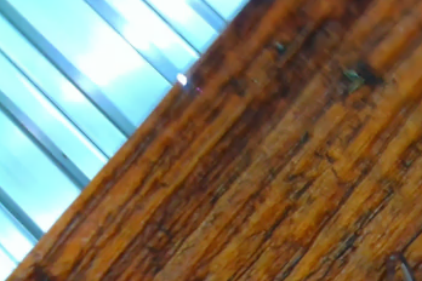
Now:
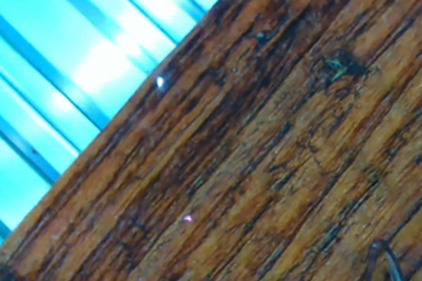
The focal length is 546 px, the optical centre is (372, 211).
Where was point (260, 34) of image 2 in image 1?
[279, 45]
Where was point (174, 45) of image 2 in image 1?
[196, 55]
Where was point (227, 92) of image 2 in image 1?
[248, 103]
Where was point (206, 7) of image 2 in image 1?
[227, 18]
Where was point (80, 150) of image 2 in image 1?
[107, 155]
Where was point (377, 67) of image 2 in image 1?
[394, 78]
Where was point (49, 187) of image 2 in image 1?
[78, 191]
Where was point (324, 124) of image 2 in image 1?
[342, 134]
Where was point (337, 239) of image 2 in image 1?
[353, 248]
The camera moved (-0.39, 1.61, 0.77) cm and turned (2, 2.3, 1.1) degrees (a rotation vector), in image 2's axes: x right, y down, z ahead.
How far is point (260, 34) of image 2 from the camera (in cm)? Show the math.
Match in image 1: (279, 45)
Lens distortion: small
Without the rotation = (279, 45) rotated by (-2, -2.3, -1.1) degrees = (254, 66)
Disparity in y = 66 - 34 = 32 px
Pixels from centre = 66 - 211 = -145 px
Depth = (focal length × move down - pixels from centre × move ahead) / disparity = (546 × 1.61 - (-145) × 0.77) / 32 = (879.06 - (-111.65)) / 32 = 990.71 / 32 = 31.0 cm
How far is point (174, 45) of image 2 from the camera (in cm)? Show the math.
Match in image 1: (196, 55)
Lens distortion: small
Without the rotation = (196, 55) rotated by (-2, -2.3, -1.1) degrees = (170, 77)
Disparity in y = 77 - 45 = 32 px
Pixels from centre = 77 - 211 = -134 px
Depth = (focal length × move down - pixels from centre × move ahead) / disparity = (546 × 1.61 - (-134) × 0.77) / 32 = (879.06 - (-103.18)) / 32 = 982.24 / 32 = 30.7 cm
